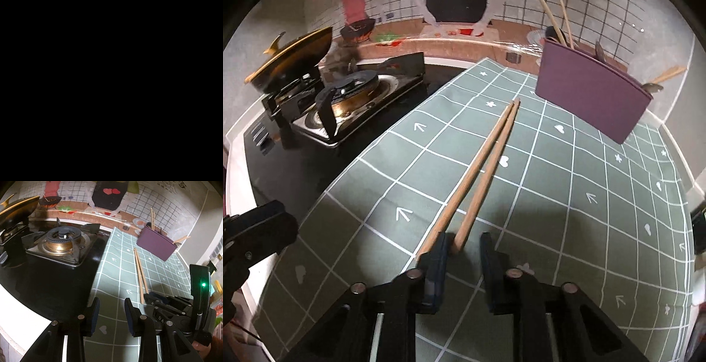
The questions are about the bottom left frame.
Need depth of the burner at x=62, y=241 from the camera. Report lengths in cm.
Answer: It's roughly 21.0cm from the lens.
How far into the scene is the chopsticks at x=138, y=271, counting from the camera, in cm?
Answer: Close to 26.7cm.
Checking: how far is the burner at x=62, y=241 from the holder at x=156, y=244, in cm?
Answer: About 37.5cm, straight-line.
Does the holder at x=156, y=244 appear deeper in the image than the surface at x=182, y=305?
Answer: yes
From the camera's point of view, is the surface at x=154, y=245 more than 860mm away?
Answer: no
